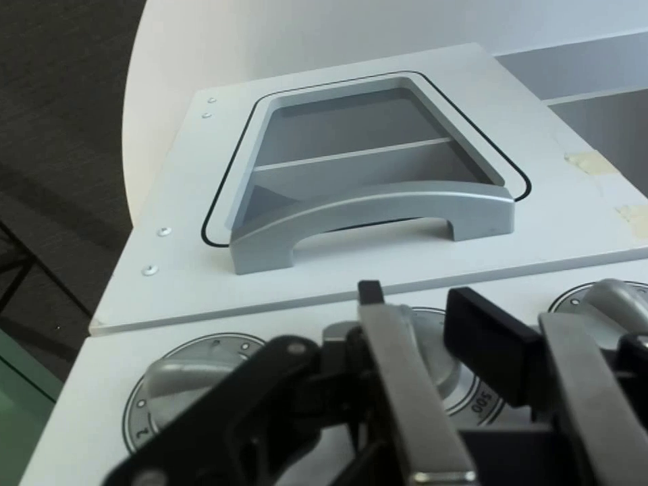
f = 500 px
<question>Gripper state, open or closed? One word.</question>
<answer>Open</answer>
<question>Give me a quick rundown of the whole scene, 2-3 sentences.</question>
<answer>The wrist camera looks down at a white play-style oven with a windowed door, a grey arched handle and a row of grey dials along the front. The gripper's dark and metallic fingers are in the foreground, over the dials. A white surface is behind the oven, and dark flooring shows on the left.</answer>
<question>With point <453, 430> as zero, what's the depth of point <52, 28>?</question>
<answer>40.4 inches</answer>
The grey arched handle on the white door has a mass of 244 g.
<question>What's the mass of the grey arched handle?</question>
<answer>244 g</answer>
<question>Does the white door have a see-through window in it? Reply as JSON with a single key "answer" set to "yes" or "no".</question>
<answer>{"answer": "yes"}</answer>
